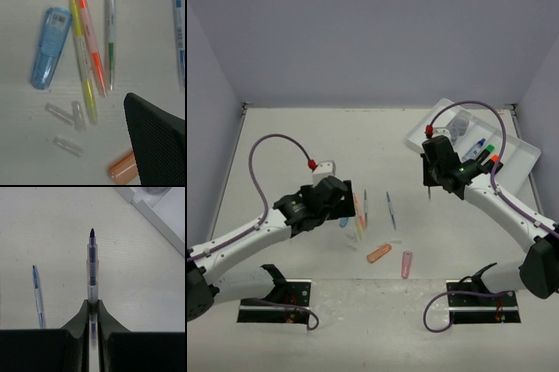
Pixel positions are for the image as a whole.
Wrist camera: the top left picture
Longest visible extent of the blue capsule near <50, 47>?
about 0.09 metres
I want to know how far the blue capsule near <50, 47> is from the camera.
about 0.25 metres
